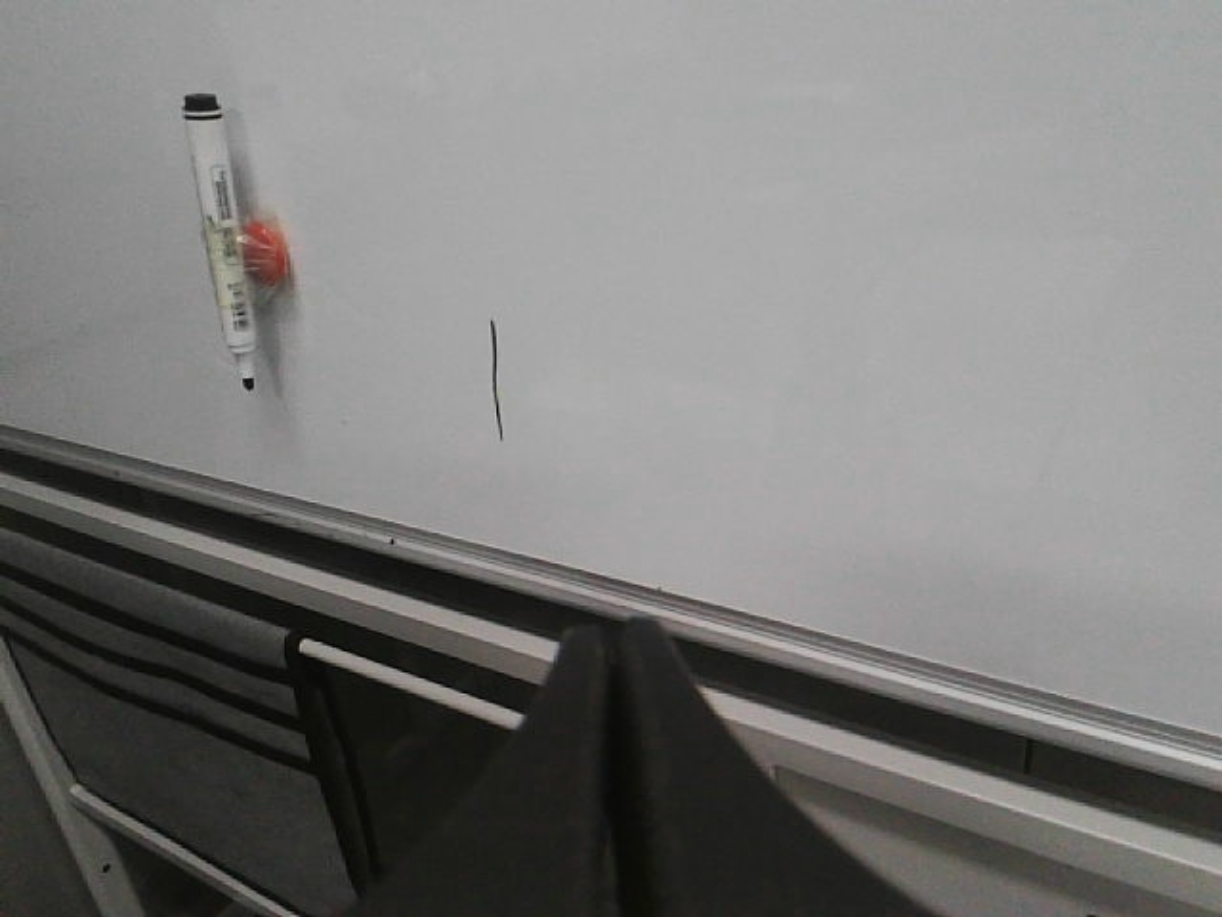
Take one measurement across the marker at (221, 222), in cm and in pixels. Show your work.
Actual size ≈ 13.5 cm
Opposite edges: (200, 95), (249, 389)
Size in the image = √((249 - 200)² + (389 - 95)²) = 298 px
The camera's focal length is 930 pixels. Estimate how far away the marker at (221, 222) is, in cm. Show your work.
Distance = focal length · actual size / size in the image = 930 · 13.5 / 298 = 42.1 cm
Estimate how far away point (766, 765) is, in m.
0.416
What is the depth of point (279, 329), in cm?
46.0
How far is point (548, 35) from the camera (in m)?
0.324
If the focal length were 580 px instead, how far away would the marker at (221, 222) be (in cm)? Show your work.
Distance = focal length · actual size / size in the image = 580 · 13.5 / 298 = 26.3 cm
